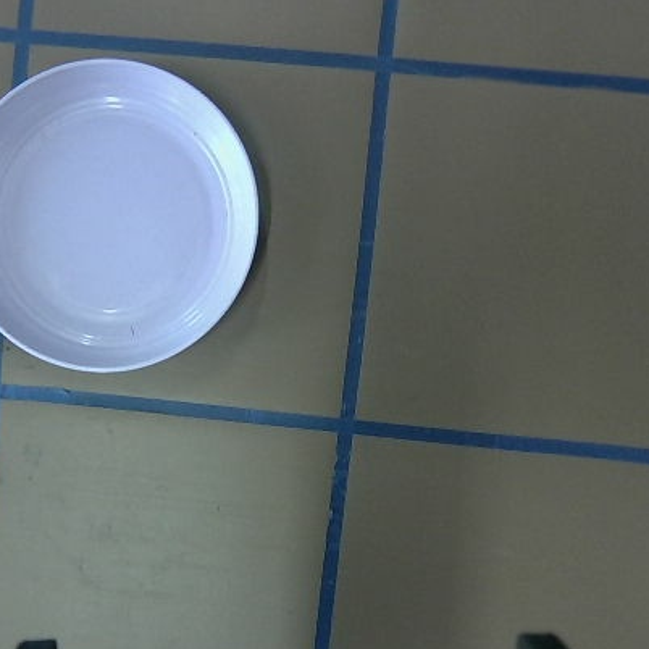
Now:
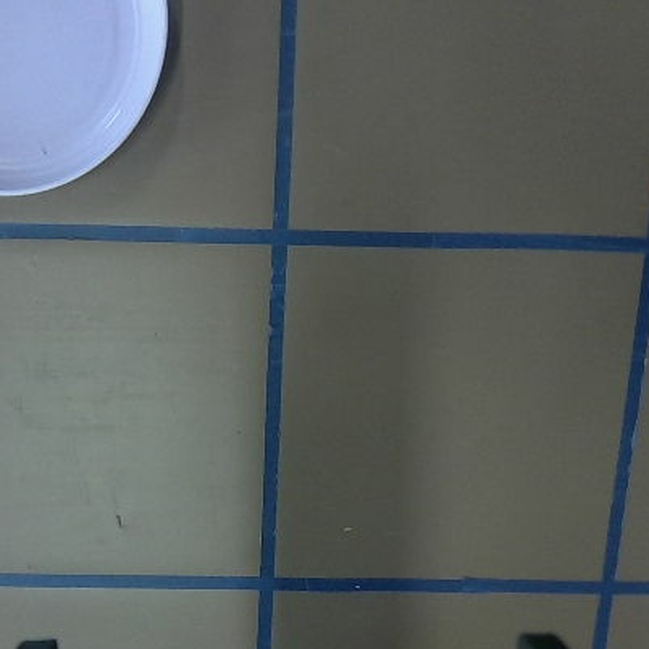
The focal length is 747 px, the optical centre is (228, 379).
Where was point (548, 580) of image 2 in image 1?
out of view
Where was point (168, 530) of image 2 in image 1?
out of view
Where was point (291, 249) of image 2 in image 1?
[355, 438]
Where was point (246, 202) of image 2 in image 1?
[315, 391]
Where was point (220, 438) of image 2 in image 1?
[272, 616]
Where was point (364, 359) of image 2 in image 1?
[421, 551]
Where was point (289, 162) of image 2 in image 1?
[360, 358]
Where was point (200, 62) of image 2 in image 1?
[284, 262]
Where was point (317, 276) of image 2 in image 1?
[379, 467]
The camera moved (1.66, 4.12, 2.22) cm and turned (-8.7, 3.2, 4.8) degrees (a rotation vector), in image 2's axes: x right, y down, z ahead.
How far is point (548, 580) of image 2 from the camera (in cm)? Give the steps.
In image 1: out of view, so can't triangulate
Depth by eye ~ 52.9 cm
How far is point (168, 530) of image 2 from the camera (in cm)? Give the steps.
In image 1: out of view, so can't triangulate
Depth by eye ~ 51.9 cm
